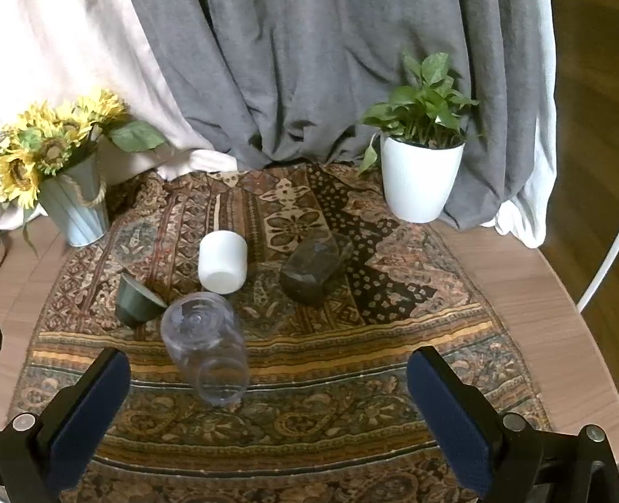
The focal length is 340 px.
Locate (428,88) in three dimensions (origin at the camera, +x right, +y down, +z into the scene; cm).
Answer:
(16.6, -21.7, 40.2)

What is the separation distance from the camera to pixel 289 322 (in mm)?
413

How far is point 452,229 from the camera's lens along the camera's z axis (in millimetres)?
559

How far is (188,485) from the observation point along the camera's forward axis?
256mm

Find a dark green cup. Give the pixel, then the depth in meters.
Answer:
(135,298), 0.373 meters

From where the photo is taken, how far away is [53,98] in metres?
0.455

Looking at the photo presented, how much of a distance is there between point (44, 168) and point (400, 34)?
58.2cm

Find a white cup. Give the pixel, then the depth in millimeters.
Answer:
[222,260], 425 millimeters

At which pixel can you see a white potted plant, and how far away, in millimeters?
[419,172], 490 millimeters

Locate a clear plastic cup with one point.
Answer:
(208, 343)

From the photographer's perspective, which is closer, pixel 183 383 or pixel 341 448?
pixel 341 448

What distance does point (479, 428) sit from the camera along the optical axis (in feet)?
0.226

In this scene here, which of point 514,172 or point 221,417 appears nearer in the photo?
point 221,417

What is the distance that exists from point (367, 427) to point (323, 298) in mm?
172

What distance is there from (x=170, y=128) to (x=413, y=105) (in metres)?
0.435

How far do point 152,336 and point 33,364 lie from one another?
19.5 centimetres

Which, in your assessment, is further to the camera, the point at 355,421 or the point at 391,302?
the point at 391,302

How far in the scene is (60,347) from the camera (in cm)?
36.5

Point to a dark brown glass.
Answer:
[313,268]

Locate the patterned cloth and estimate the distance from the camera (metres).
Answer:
[318,402], 0.335 metres

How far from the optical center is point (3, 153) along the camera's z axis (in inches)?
13.03

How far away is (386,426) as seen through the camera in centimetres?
31.2

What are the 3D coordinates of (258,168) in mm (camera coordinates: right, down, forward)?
(-101, -167, 664)
